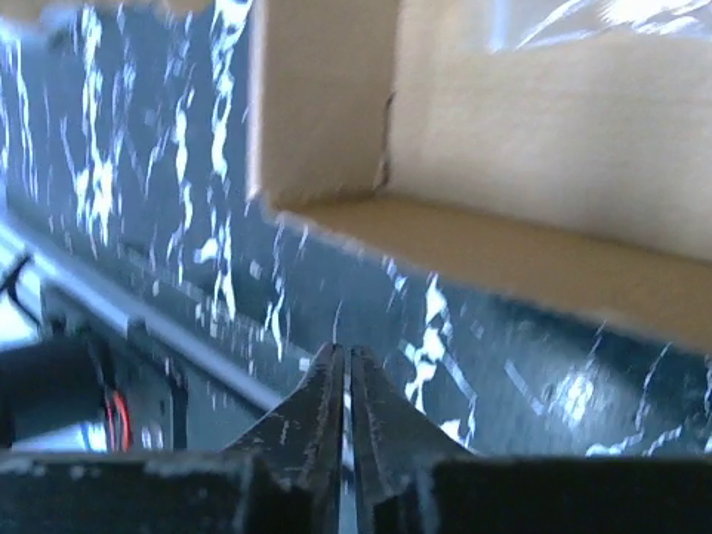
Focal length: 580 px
pixel (529, 93) distance from viewpoint: 6.1 inches
pixel (573, 8) distance to camera: 5.7 inches
more distant: pixel (612, 5) or pixel (212, 156): pixel (212, 156)
